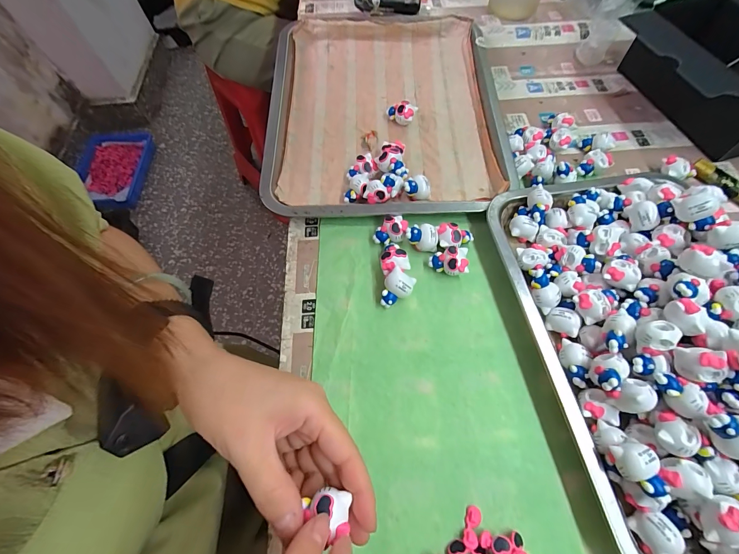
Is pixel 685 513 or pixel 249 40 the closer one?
pixel 685 513

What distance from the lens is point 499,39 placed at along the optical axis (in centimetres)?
46.4

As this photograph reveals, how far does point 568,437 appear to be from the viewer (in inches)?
9.71

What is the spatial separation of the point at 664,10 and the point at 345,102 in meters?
0.400

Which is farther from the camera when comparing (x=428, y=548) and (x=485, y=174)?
(x=485, y=174)

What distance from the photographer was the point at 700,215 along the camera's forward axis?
26.0 centimetres

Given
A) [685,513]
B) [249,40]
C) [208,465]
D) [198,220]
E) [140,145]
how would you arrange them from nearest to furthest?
[685,513]
[208,465]
[249,40]
[198,220]
[140,145]

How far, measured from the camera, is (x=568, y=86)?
0.439 meters

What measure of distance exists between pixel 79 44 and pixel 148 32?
22.23 inches

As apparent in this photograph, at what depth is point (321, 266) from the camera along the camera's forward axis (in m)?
0.321

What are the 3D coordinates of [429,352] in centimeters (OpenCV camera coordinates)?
(5.0, 6.2, 27.5)

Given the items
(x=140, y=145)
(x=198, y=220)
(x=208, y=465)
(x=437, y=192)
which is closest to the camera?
(x=208, y=465)

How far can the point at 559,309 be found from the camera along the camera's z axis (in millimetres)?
270

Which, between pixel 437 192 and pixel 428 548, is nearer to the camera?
pixel 428 548

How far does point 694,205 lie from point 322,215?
0.308 m

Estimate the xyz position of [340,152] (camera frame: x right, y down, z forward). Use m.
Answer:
(-0.033, -0.143, 0.388)

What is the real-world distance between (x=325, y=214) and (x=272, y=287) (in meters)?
0.911

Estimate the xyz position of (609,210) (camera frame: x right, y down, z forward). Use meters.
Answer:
(0.225, -0.062, 0.310)

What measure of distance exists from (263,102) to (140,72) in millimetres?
1227

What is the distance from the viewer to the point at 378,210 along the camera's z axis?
1.074ft

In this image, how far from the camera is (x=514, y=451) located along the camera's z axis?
0.239 meters

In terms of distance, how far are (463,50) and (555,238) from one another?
0.298m

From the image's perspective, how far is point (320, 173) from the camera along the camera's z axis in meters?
0.370
